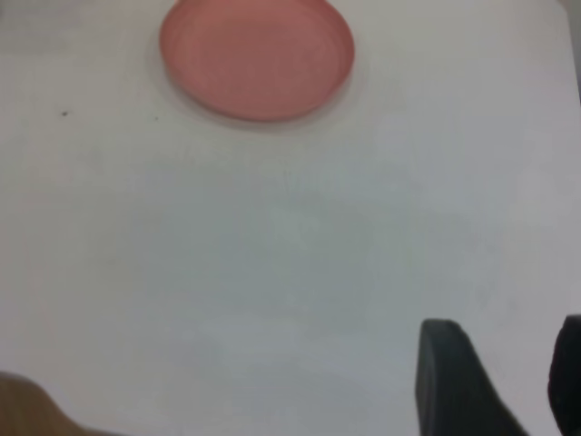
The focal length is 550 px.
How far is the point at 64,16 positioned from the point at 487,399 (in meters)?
0.627

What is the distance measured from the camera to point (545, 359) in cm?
44.7

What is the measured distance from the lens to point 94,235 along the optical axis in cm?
47.1

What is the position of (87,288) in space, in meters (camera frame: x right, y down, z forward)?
(-0.159, 0.053, 0.447)

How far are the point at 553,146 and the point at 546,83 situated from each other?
0.290 ft

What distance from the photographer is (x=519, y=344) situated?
1.479 feet

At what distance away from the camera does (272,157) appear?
0.526 m

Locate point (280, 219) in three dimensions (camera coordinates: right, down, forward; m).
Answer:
(-0.005, -0.003, 0.493)

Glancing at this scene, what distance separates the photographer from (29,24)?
0.588 metres

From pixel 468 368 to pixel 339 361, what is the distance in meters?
0.343

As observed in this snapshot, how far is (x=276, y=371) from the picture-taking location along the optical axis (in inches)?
16.73

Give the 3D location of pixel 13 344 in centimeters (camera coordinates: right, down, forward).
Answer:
(-20.6, 9.2, 42.1)

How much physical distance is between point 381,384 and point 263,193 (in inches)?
7.65

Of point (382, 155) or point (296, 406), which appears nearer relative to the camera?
point (296, 406)

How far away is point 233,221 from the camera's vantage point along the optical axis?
488 mm

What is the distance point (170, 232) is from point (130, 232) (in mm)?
33

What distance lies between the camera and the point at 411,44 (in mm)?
618

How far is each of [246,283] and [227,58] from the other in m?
0.257

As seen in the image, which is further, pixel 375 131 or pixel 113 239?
pixel 375 131

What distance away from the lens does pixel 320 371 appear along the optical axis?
0.427 meters
